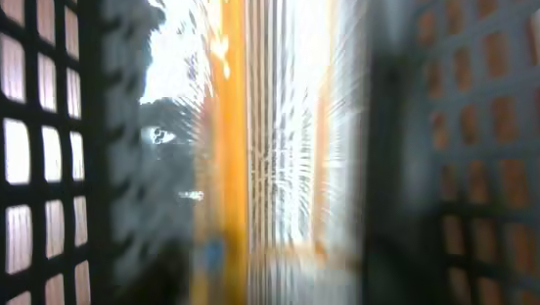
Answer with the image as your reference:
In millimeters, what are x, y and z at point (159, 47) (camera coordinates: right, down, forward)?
(-73, -70, 213)

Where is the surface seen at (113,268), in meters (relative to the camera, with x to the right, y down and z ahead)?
(-0.096, 0.071, 0.199)

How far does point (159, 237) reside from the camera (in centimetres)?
20.5

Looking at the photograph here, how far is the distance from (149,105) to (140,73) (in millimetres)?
22

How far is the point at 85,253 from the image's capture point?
18.5cm

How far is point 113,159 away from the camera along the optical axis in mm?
203

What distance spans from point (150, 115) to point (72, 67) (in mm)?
50

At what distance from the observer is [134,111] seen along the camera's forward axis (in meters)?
0.208

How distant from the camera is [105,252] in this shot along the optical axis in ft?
0.643

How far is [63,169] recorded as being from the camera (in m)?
0.172

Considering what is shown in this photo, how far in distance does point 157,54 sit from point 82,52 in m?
0.043

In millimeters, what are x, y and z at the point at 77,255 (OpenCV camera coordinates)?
(-106, 57, 179)

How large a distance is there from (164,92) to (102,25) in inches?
2.33

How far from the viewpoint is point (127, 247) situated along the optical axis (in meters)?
0.202

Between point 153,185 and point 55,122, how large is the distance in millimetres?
65

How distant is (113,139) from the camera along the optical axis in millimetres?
204

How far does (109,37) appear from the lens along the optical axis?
20.8 centimetres

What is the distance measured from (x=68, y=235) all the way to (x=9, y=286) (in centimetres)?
3.7
